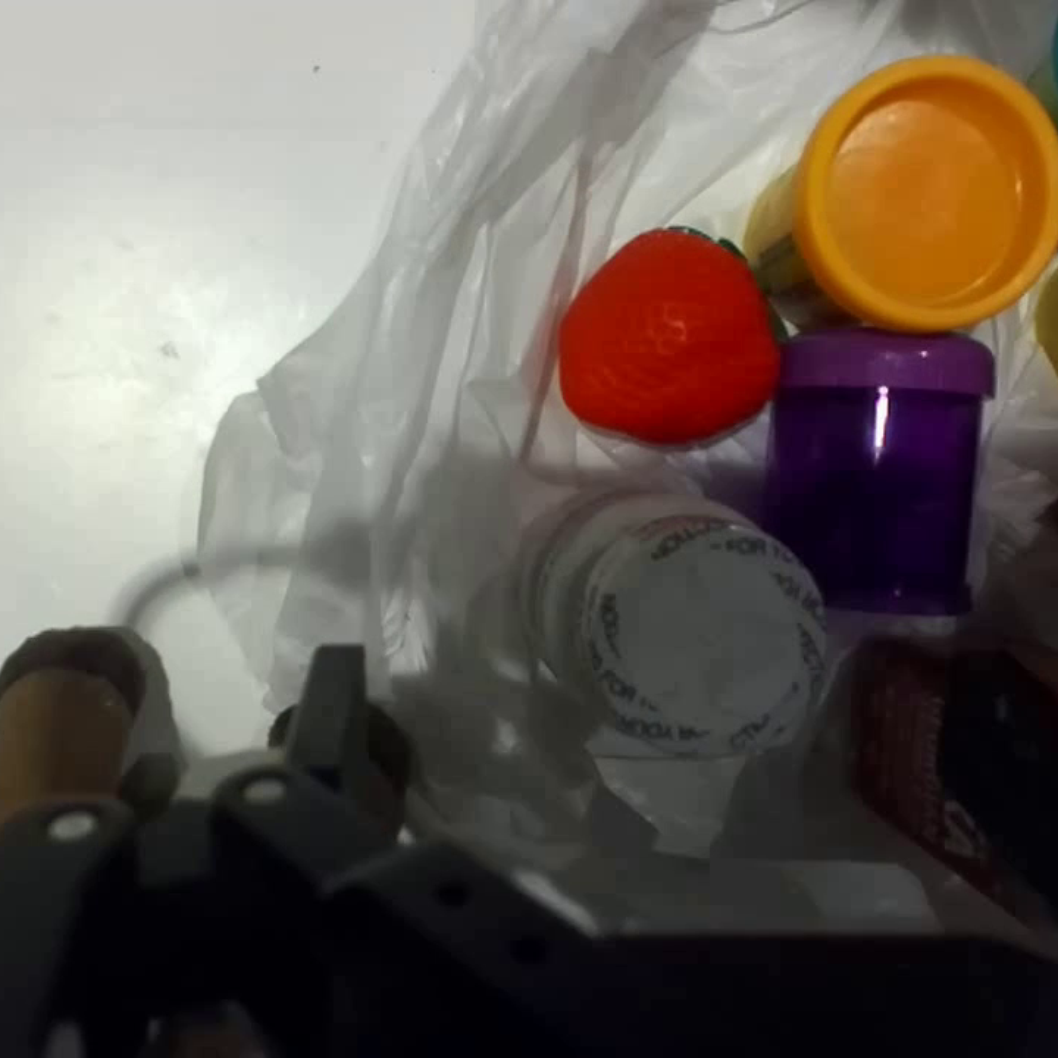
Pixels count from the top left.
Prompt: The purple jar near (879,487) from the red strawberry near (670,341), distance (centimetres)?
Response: Approx. 5.3 centimetres

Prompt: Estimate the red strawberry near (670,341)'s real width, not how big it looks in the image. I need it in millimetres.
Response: Approx. 45 millimetres

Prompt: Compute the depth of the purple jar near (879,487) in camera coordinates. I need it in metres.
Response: Approx. 0.223 metres

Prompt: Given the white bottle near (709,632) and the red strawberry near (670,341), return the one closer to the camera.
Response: The white bottle

